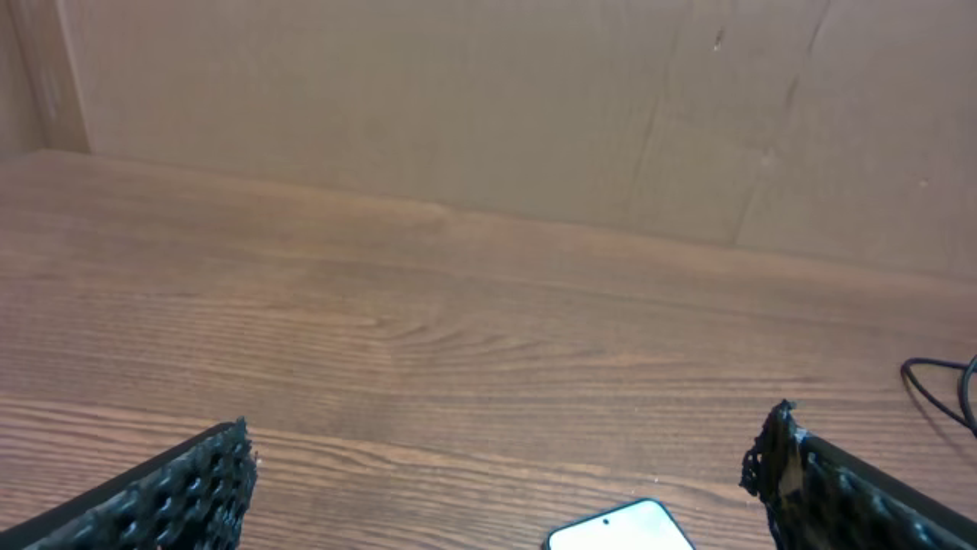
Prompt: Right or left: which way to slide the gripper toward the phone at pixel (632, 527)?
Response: Should be right.

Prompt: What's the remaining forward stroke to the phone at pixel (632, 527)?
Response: Around 4.2 in to go.

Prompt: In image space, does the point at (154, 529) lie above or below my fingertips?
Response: In the image, the point at (154, 529) is below the fingertips.

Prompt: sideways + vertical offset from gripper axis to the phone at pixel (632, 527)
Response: Move the gripper 3.0 in to the right and 6.4 in down.

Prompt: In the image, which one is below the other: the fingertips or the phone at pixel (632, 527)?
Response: In the image, the phone at pixel (632, 527) is below the fingertips.

